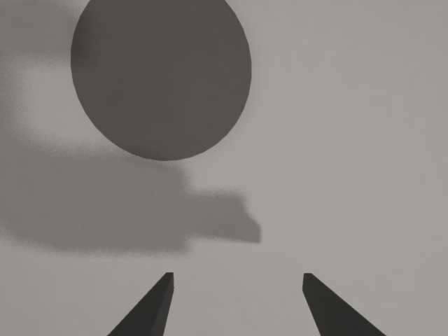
Operator: Say the depth of the spot at (x=257, y=50). Measure in inches. Round it. Tell me briefly.
Robot: 5 inches, roughly.
Operator: For the log: distance between the spot at (x=288, y=202) and the spot at (x=5, y=279), in inches? Round it. Tell me briefly.
Robot: approx 8 inches
Operator: Camera distance of the coaster located at (x=161, y=73), in inches? Round it. Tell me briefly.
Robot: Estimated at 5 inches.
Operator: Compute the depth of the spot at (x=288, y=202) in camera coordinates. Measure in inches. Round it. Tell me briefly.
Robot: About 6 inches.
Operator: What's the depth of the spot at (x=5, y=279) in this frame, in inches? Round it. Answer in a sentence.
Robot: It's about 6 inches away.
Operator: The spot at (x=188, y=245) and the coaster located at (x=161, y=73): distance, in inches? Round it. Tell me briefly.
Robot: Close to 4 inches.
